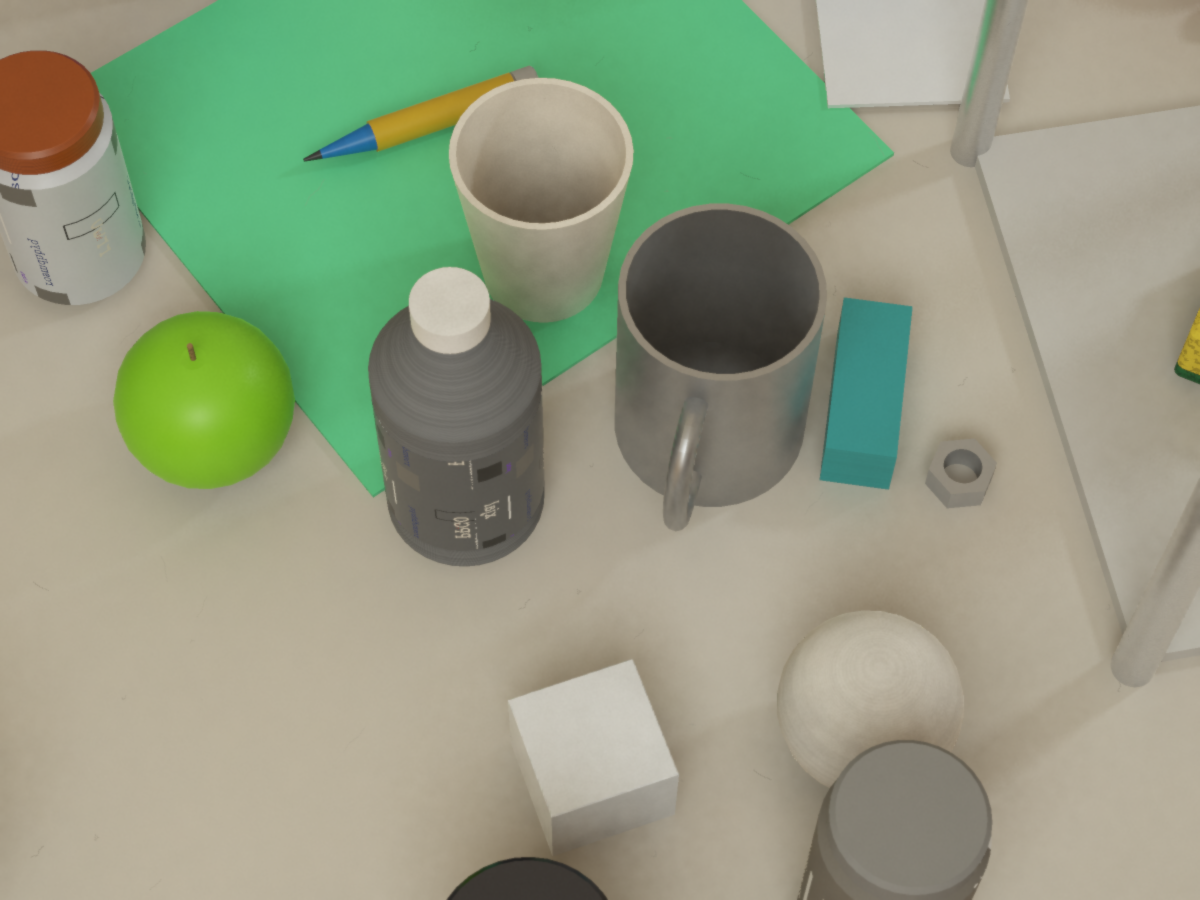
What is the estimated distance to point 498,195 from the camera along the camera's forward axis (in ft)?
3.54

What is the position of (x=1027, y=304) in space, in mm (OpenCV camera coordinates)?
(190, -65, 1084)

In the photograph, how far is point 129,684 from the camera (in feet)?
3.29

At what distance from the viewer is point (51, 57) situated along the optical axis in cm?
101.1

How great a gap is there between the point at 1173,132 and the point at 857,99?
147 mm

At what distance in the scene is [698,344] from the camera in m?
1.08

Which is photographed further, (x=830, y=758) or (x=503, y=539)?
(x=503, y=539)

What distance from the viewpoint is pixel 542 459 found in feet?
3.29

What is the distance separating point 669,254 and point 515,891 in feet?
0.95

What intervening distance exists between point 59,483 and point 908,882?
1.398 ft

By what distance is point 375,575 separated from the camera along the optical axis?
1.03 metres

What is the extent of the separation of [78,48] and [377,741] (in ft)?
1.26

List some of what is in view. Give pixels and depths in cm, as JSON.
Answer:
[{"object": "cup", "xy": [542, 178], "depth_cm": 108.2}, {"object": "jar", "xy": [64, 182], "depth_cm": 100.5}]

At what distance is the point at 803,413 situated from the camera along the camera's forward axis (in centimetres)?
101.8

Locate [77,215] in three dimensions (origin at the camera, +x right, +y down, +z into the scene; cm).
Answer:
(-22.0, -9.9, 102.6)

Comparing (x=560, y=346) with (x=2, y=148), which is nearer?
(x=2, y=148)

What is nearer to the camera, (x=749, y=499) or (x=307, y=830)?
(x=307, y=830)

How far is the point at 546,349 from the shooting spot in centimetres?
107.8
